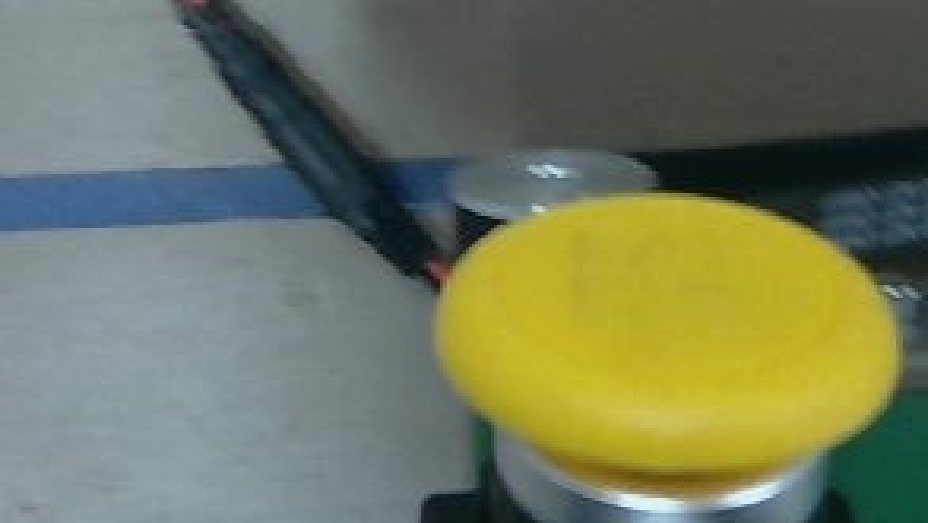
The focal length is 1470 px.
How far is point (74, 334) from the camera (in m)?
0.26
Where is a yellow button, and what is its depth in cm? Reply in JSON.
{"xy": [666, 337], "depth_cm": 13.4}
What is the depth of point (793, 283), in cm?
14.2
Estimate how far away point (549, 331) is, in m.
0.13
